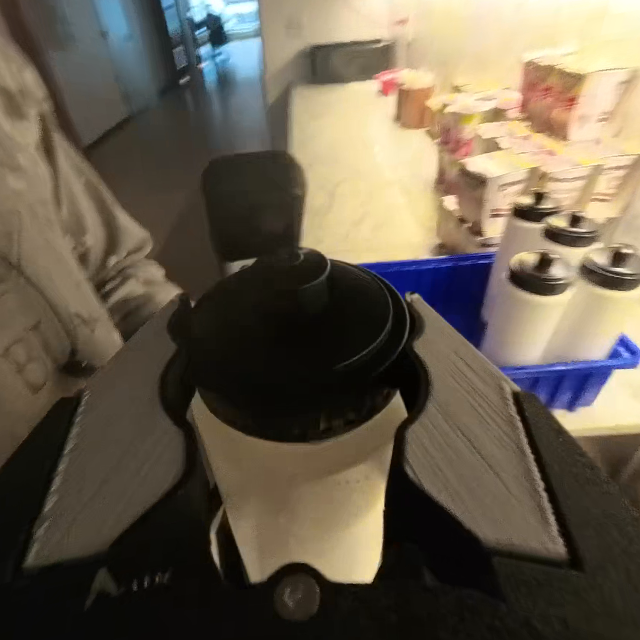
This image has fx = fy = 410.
Question: What's the depth to the spot at (477, 555)? No need to be exact.
Answer: 6cm

Question: Taking depth into account, what's the distance between the spot at (314, 446) and the spot at (351, 163)? No need to be exact.
Answer: 141cm

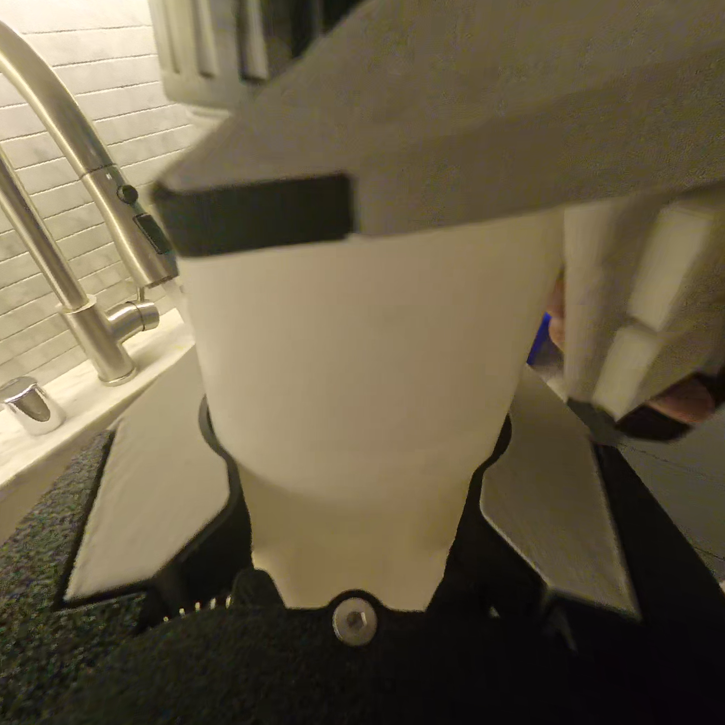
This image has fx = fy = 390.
Question: What's the depth to the spot at (533, 486)? No need to be exact.
Answer: 8cm

Question: Taking depth into account, what's the distance between the spot at (582, 154) and the spot at (71, 390)? No need to be exact.
Answer: 65cm

